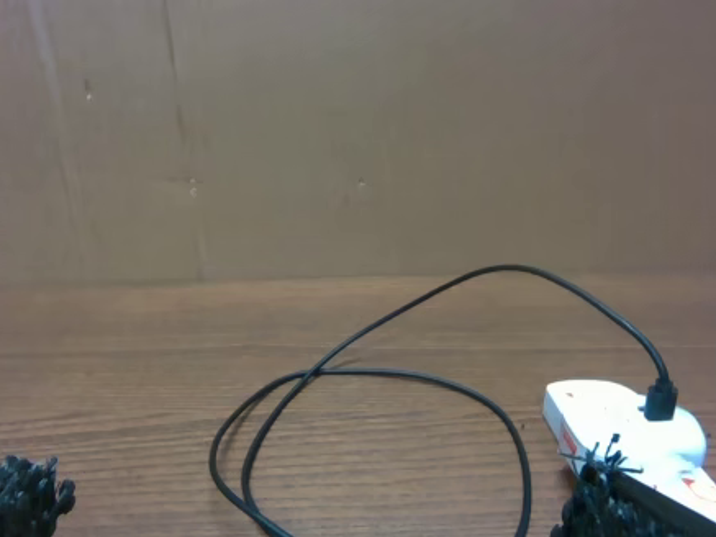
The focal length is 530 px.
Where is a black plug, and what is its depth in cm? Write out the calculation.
Location: (661, 400)
Endpoints: (658, 419), (663, 378)
Size in the image = √((663 − 658)² + (419 − 378)²) = 41 px
Physical size ≈ 2.3 cm
Distance = focal length × physical size ÷ size in the image = 530 × 2.3 ÷ 41 = 29.7 cm
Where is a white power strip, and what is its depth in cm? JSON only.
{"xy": [592, 408], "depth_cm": 33.2}
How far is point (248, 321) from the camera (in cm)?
55.0
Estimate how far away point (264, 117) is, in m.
0.575
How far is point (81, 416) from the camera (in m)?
0.420
